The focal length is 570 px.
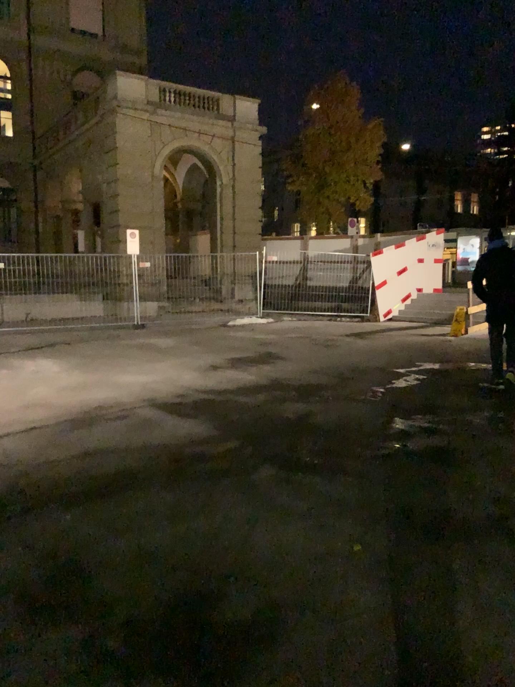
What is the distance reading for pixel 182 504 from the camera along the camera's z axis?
3467mm

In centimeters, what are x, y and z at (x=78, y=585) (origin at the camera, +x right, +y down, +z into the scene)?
(-81, 113, 259)

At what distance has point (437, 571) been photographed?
2641mm

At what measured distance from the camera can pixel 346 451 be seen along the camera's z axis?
4.38 m

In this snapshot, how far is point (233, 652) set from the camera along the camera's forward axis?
2.15 metres

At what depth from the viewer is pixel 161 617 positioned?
2352 mm

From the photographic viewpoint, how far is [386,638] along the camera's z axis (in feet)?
7.20

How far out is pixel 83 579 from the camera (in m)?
2.64

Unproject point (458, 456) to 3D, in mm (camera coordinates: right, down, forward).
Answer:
(1470, 874, 4152)

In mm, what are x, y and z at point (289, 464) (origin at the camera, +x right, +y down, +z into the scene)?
(241, 927, 4129)

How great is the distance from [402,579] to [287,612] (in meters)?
0.58

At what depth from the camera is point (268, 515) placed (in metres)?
3.28

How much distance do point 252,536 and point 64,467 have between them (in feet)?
5.94

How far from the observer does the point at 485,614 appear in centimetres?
231

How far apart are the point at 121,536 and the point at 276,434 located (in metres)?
1.98
